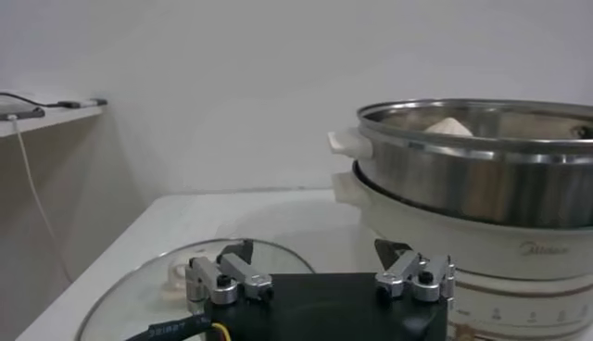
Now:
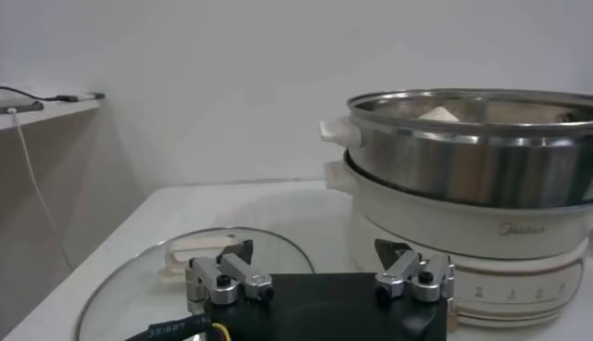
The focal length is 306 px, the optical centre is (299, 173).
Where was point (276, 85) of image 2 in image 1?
[281, 93]
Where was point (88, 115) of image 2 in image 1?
[90, 121]
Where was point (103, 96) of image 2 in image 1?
[105, 103]
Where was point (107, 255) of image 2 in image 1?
[106, 266]
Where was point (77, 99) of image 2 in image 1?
[79, 105]
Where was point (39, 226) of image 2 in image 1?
[37, 234]
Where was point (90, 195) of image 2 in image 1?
[90, 203]
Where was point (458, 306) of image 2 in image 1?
[474, 327]
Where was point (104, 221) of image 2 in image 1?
[103, 228]
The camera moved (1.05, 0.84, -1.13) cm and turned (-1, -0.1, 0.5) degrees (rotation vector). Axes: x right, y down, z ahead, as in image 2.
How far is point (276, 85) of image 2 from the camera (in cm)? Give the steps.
Same point in image 1: (281, 93)
Lens distortion: small
Corrected for the turn = (281, 93) rotated by (1, 0.1, -0.5) degrees = (281, 87)
Shift in x = 281 - 276 = 5 px, too small to triangulate
Depth by eye: about 65.2 cm
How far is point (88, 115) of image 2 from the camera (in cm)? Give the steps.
Same point in image 1: (90, 121)
Lens distortion: small
Corrected for the turn = (90, 121) rotated by (1, 0.1, -0.5) degrees = (90, 117)
Shift in x = 90 - 88 = 2 px, too small to triangulate
Depth by eye: about 66.9 cm
